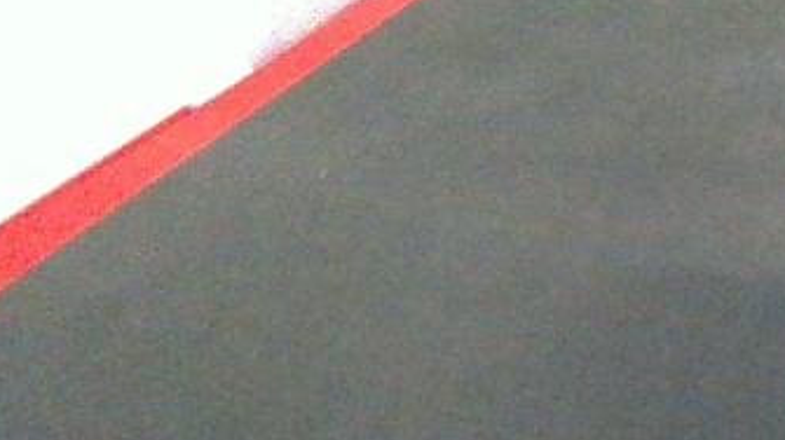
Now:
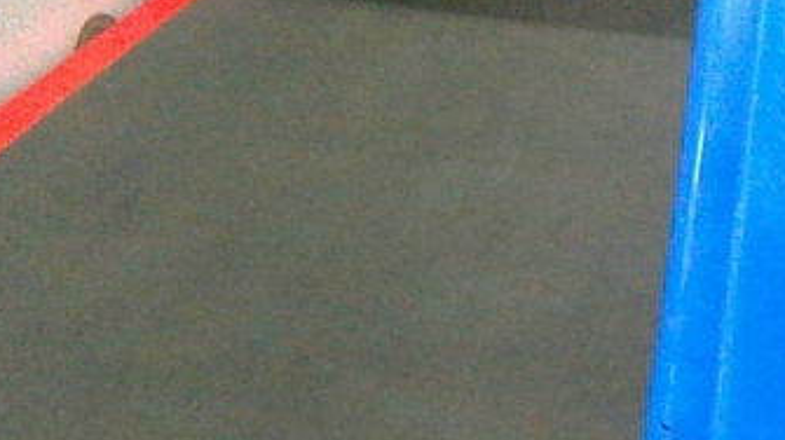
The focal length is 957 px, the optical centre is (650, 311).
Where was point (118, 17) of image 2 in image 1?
out of view
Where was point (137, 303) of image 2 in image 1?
[512, 118]
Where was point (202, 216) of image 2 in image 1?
[549, 71]
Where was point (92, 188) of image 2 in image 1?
[461, 47]
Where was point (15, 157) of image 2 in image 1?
[398, 24]
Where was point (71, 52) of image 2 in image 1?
out of view
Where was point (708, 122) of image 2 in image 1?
moved
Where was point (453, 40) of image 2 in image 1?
out of view
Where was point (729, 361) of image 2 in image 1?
moved
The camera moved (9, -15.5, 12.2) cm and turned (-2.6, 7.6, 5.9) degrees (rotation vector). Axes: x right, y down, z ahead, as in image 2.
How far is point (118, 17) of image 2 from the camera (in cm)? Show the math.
Same point in image 1: out of view, so can't triangulate
Depth ≈ 88.7 cm
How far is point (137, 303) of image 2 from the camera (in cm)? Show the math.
Same point in image 1: (512, 118)
Lens distortion: small
Without the rotation = (512, 118) rotated by (2.6, -7.6, -5.9) degrees = (355, 88)
Parallax in x = 355 - 137 = 218 px
Pixels from centre = 355 - 650 = -295 px
Depth = (focal length × move right - pixels from centre × move ahead) / parallax = (957 × 9 - (-295) × 12.2) / 218 = (8613 - (-3599)) / 218 = 12212 / 218 = 56.0 cm
